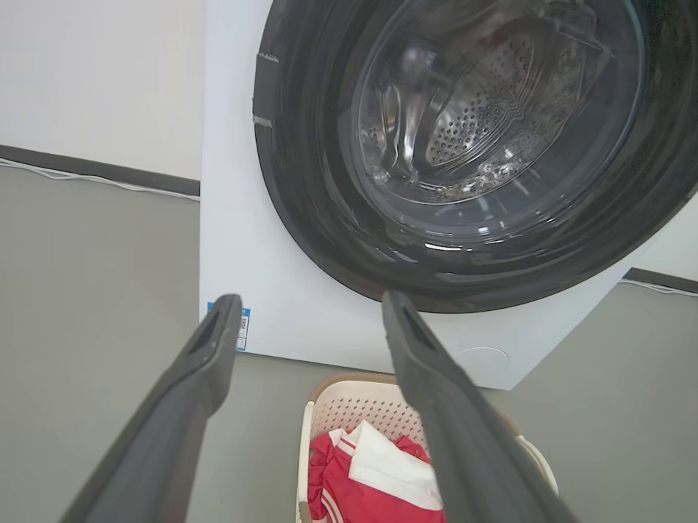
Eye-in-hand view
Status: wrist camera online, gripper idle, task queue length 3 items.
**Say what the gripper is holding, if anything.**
Nothing.

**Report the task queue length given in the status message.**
3 items.

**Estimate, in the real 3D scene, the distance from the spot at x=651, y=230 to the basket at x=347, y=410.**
453 mm

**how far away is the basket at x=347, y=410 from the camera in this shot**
523 mm

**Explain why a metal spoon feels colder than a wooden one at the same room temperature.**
Metal conducts heat away from your hand faster than wood does.

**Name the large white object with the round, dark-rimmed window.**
It is a front-loading washing machine.

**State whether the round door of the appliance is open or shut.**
Shut.

